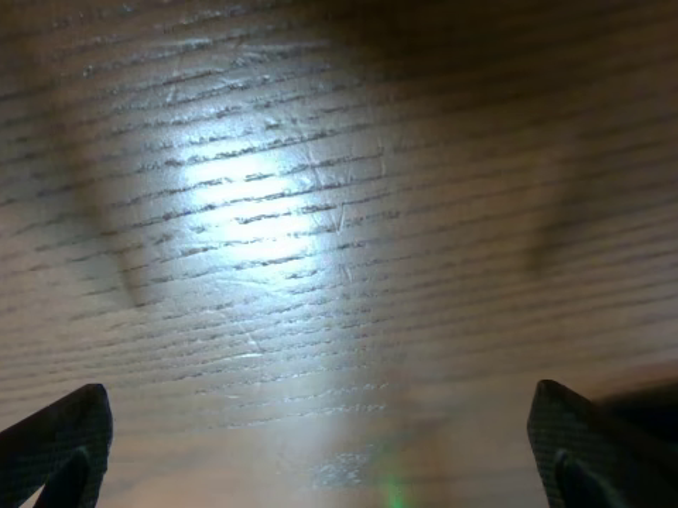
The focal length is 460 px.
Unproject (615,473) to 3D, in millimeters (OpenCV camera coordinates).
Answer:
(42, 33, 71)

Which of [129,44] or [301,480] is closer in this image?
[129,44]

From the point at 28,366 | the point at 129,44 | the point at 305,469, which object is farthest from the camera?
the point at 305,469

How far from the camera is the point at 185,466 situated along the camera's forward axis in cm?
15.5

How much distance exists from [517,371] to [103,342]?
115 mm

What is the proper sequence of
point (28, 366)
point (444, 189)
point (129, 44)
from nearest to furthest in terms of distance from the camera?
point (129, 44) → point (444, 189) → point (28, 366)

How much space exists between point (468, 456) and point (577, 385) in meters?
0.049

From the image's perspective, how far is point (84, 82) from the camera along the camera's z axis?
0.073 metres

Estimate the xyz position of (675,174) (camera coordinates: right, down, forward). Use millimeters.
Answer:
(69, -16, 97)

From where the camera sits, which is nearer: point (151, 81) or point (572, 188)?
point (151, 81)

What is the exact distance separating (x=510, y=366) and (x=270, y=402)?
0.233 ft

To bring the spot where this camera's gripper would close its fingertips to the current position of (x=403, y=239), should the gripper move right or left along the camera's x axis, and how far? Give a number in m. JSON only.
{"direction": "right", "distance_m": 0.019}

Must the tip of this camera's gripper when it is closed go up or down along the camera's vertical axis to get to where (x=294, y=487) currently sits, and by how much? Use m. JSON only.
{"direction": "down", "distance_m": 0.054}

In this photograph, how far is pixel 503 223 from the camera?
0.101m

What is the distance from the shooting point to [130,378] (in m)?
0.122

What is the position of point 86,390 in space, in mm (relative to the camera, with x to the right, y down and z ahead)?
(-49, 26, 86)

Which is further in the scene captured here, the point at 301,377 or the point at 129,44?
the point at 301,377

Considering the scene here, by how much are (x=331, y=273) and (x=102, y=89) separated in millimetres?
58

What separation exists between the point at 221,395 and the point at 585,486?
0.091 metres

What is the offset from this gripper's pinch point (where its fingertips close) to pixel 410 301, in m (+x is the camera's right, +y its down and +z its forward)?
(0.022, -0.023, 0.019)

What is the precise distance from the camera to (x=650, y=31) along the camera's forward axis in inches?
3.07

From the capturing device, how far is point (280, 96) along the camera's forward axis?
0.256ft

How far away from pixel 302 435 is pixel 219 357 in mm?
47

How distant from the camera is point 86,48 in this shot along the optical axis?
0.228 feet

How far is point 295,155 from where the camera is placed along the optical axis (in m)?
0.085

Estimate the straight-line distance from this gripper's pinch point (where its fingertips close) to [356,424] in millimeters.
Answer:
58

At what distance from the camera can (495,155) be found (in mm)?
90
